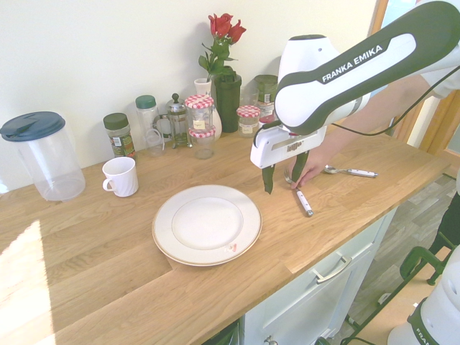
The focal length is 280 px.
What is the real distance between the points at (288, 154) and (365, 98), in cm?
20.4
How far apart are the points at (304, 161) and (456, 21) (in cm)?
43.0
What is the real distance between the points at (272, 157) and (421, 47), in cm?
33.8
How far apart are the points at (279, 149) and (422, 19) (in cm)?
34.0
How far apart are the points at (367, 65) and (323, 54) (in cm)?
15.5
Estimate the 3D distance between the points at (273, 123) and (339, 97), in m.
0.202
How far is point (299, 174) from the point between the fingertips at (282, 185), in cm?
5.1
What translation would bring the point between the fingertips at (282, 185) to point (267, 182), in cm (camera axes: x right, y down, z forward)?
-4.2, -0.7, -4.2
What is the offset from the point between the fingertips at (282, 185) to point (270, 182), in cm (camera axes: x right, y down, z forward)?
-3.7, -0.7, -5.1
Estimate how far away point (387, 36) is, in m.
0.321
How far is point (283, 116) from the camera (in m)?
0.450
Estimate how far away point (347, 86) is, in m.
0.369
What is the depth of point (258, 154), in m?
0.583
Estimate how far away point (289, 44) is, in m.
0.507
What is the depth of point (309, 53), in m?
0.489
